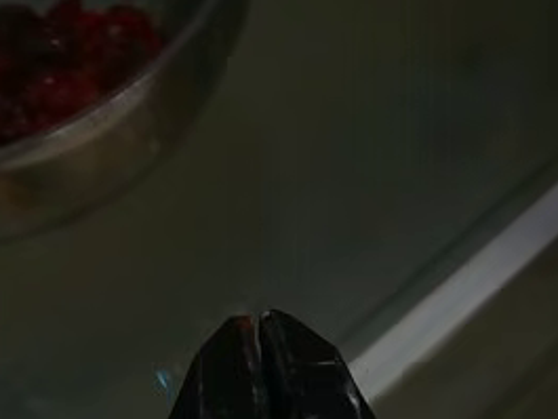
**In this image, which is closer: the spot at pixel (411, 211) or the spot at pixel (1, 154)?**
The spot at pixel (1, 154).

**How far is the spot at pixel (476, 268) from the spot at pixel (331, 245), in inches?**
2 in.

**What's the range from the camera to the spot at pixel (445, 203), in inches?**
11 in.

**Camera-to-spot at pixel (327, 152) range, in inches?**
12 in.

**Where along the depth axis is the spot at pixel (428, 340), counting from the camera, in inches?**
10 in.

**what depth is the spot at pixel (331, 245) at
Answer in inches.**
11 in.

**From the camera, how far is the spot at pixel (476, 268), in inches?**
11 in.

**how far is it the spot at pixel (327, 152) to the spot at pixel (428, 340)
Answer in inches.**
3 in.

